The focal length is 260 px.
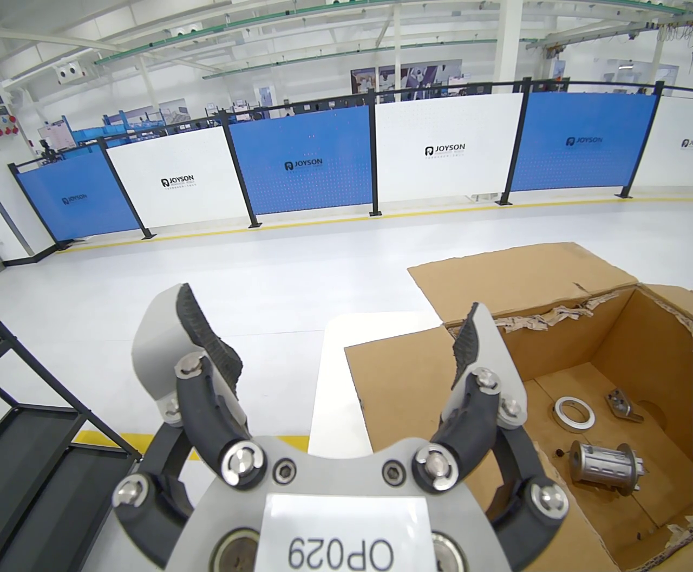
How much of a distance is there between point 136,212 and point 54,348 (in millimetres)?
1997

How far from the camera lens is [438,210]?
2.903 meters

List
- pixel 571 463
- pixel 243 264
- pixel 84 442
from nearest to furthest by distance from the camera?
pixel 571 463 → pixel 84 442 → pixel 243 264

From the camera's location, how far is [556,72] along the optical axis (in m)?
7.600

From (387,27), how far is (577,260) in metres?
10.063

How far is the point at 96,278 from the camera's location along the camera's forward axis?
2.382m

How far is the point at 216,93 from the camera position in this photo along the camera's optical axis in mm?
7744

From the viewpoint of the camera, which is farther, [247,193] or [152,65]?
[152,65]

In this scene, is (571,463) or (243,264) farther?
(243,264)

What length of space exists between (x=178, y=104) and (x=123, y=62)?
1757 millimetres

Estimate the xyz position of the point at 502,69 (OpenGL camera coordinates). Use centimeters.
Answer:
(155.4, 211.0, -227.2)

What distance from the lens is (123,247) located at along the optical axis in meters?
3.000

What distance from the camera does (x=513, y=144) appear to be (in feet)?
8.144

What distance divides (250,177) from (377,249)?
162.8 centimetres

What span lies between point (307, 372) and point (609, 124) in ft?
12.040

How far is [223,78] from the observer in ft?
24.699

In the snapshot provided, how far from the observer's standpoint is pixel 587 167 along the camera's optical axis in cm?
255.5

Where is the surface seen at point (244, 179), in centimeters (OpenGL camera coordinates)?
(-100.6, 123.9, -278.0)

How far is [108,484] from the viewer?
2.932 feet

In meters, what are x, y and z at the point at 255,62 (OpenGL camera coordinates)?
(-2.461, 6.930, -7.412)

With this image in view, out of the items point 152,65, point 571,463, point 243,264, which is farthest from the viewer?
point 152,65

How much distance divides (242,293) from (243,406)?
37.59 inches

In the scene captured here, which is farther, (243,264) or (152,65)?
(152,65)
